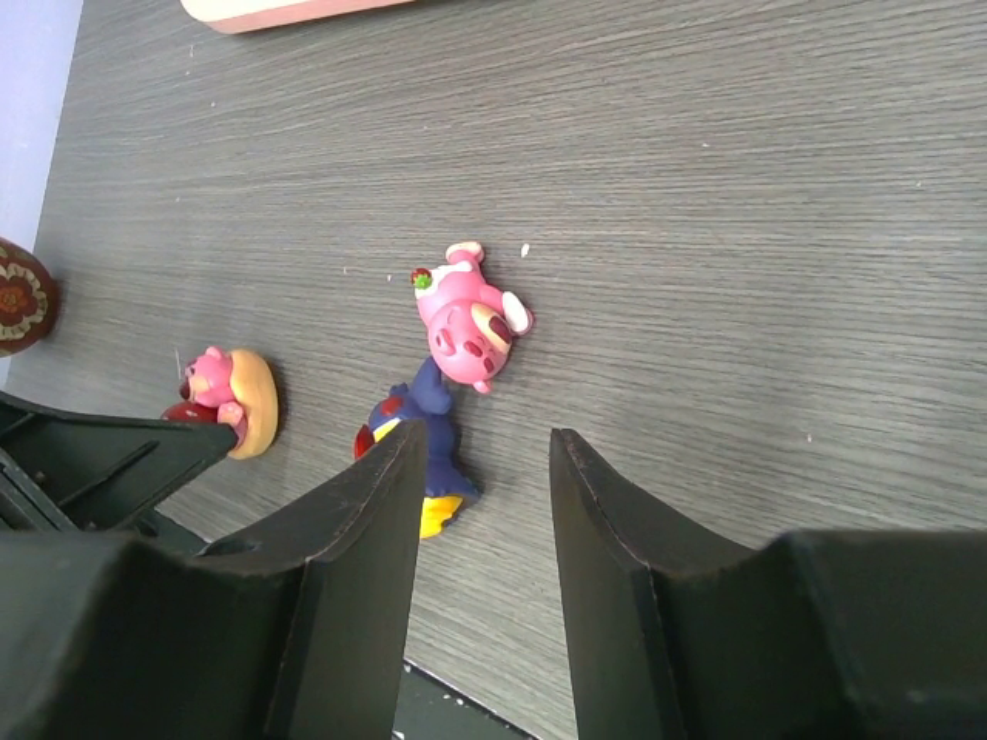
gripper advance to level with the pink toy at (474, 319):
8.4 centimeters
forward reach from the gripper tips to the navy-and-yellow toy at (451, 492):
3.3 centimeters
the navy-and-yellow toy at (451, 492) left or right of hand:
Left
